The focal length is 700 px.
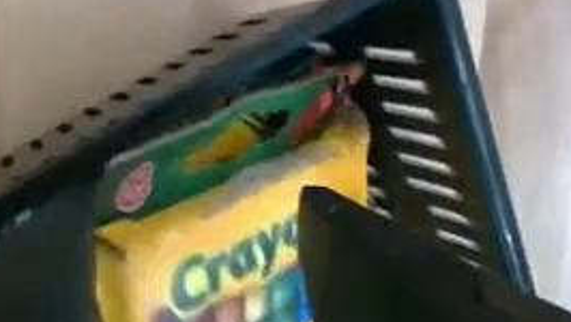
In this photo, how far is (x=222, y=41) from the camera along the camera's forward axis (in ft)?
0.49

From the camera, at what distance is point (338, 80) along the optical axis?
145 millimetres

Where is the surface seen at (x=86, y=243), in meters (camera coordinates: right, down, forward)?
(-0.026, 0.011, 0.088)

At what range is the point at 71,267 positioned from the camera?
0.264ft

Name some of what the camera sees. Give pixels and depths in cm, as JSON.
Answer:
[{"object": "yellow-and-green crayon box", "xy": [252, 295], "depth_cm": 13.8}, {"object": "black basket", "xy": [400, 37], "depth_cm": 14.1}]

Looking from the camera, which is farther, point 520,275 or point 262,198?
point 520,275

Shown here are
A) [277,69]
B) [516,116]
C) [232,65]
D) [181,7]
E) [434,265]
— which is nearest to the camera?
[434,265]

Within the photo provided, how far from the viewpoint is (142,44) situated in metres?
0.16

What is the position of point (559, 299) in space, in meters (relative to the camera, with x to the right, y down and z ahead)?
(0.092, 0.047, 0.271)

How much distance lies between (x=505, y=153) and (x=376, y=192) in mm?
76

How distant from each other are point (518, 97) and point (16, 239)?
18.5cm

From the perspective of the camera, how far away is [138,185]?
0.391ft

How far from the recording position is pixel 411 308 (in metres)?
0.08

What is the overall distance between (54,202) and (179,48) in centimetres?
8.2

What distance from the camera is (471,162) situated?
15.4 cm

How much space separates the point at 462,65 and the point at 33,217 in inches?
3.47

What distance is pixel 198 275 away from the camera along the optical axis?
0.420ft

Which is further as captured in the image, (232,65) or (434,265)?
(232,65)
